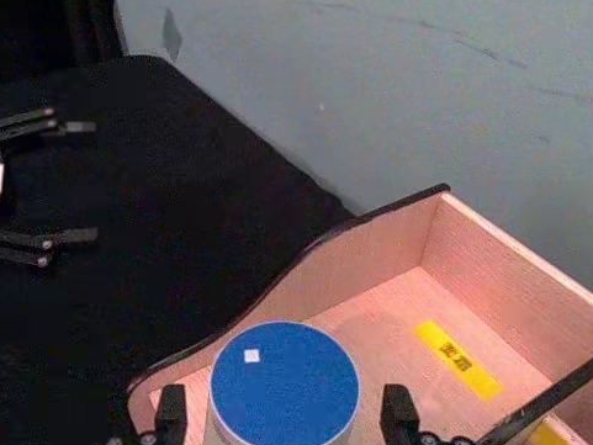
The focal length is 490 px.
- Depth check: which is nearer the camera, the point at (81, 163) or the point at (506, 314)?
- the point at (506, 314)
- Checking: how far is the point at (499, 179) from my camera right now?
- 33.1 cm
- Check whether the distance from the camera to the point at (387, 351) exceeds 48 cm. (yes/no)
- no
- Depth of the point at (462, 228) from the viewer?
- 25.7 cm
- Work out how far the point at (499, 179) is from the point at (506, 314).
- 11.4 cm
